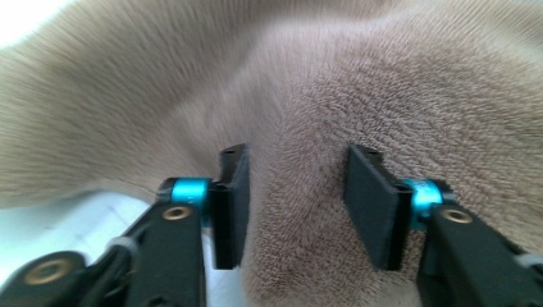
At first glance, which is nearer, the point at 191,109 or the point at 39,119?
the point at 39,119

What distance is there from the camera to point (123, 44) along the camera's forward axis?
0.127m

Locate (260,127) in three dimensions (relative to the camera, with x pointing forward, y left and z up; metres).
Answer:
(0.132, 0.005, 0.012)

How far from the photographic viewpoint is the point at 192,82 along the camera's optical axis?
0.153 m

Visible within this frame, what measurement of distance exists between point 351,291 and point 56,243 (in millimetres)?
149

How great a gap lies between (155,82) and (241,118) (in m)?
0.050

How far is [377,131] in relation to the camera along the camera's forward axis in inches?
4.57

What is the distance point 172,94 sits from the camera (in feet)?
0.494

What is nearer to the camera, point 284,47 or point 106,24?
point 106,24

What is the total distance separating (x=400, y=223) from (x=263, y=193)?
2.35 inches

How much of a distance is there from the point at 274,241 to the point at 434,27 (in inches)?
4.71

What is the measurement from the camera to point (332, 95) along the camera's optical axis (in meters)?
0.119

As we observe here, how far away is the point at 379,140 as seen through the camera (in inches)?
4.56

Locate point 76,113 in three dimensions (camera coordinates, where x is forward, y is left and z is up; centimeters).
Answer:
(13.0, 9.2, 1.9)

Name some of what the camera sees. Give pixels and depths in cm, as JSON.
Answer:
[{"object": "cloth", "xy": [386, 96], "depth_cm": 11.7}]

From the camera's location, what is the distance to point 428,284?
7.0cm

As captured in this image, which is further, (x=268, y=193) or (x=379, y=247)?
(x=268, y=193)

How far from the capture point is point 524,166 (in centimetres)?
10.2
